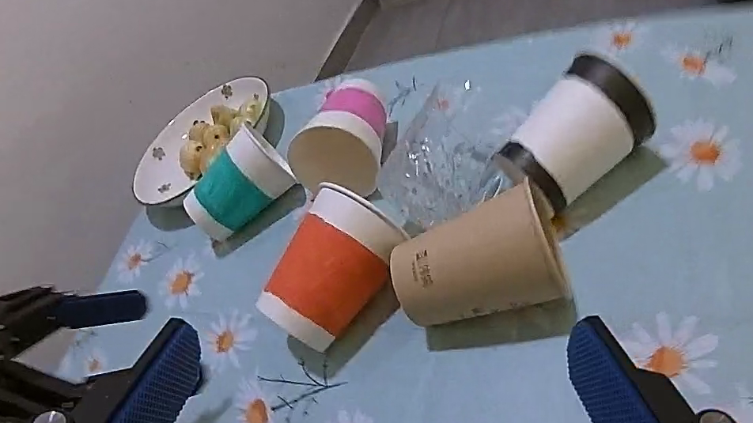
Prompt: If a hook dragged the dark lid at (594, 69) horizontally until it reached the nearer side edge of the picture, would it move left or right?
Response: right

Prompt: If the orange-sleeved cup at (335, 262) were pushed straight away from the dark lid, which way would it move from the camera's view, right or left?
Response: left

Prompt: Suppose the arm on whichever side of the frame is closer handles the brown paper cup at (493, 259). Is that the left-side arm?
Response: no

Prompt: In Hebrew reading order, which of the orange-sleeved cup at (335, 262) or the brown paper cup at (493, 259) would be read first?
Response: the brown paper cup

Prompt: Of the statements the brown paper cup at (493, 259) is nearer or the teal-sleeved cup at (247, 177) is nearer, regarding closeness to the lens, which one holds?
Response: the brown paper cup is nearer

